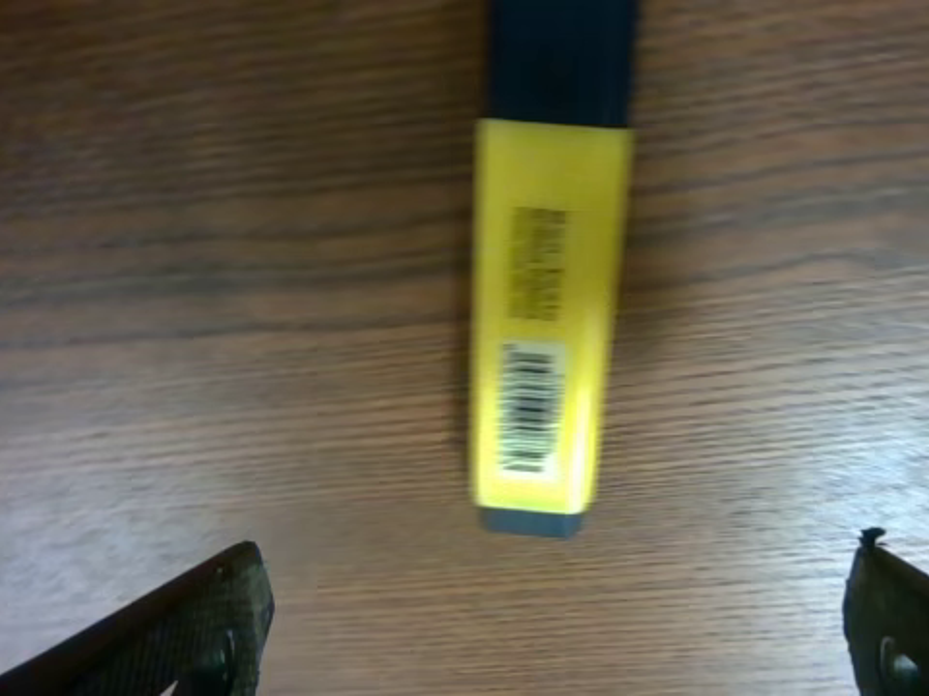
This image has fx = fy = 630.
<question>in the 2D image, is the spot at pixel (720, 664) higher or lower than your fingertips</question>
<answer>lower</answer>
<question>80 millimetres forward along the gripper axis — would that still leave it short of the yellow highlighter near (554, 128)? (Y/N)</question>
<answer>N</answer>
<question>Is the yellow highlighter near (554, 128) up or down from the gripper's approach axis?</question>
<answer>up</answer>
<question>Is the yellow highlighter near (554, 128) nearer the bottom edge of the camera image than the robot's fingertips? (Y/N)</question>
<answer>N</answer>
